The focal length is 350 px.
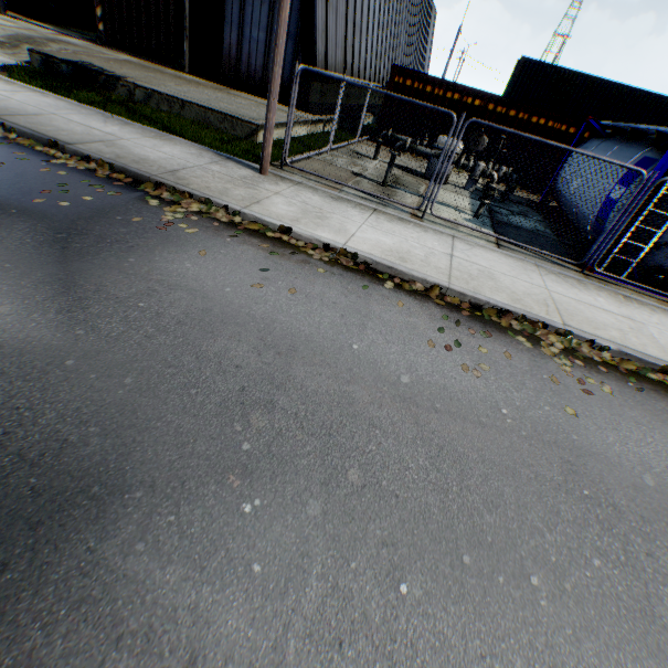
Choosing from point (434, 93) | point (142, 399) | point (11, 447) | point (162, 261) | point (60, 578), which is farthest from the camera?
point (434, 93)

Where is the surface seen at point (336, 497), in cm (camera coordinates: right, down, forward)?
(2, 123, 267)

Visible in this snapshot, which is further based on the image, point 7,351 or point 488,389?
point 488,389

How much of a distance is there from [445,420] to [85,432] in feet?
10.2

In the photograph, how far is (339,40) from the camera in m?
16.3

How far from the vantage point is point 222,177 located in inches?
287

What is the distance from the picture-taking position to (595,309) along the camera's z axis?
6485 mm

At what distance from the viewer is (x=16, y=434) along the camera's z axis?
8.02 feet

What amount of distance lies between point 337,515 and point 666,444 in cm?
418

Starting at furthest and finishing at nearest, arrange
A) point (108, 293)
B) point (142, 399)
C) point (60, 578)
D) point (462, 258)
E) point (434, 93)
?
1. point (434, 93)
2. point (462, 258)
3. point (108, 293)
4. point (142, 399)
5. point (60, 578)

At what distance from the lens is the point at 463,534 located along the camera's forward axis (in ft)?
8.80

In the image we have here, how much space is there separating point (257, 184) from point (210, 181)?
3.28 ft

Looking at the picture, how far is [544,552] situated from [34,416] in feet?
13.0

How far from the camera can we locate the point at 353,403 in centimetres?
346

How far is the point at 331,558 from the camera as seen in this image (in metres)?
2.33

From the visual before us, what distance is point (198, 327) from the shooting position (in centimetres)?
377

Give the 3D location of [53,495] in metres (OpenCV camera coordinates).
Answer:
(-1.77, 1.02, 2.21)

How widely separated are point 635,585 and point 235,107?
14222 millimetres

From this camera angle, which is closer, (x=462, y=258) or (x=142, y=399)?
(x=142, y=399)

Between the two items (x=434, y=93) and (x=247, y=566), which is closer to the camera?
(x=247, y=566)

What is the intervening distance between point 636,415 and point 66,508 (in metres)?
5.92

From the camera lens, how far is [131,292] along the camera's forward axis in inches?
156

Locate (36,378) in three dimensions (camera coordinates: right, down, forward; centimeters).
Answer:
(-240, 36, 282)
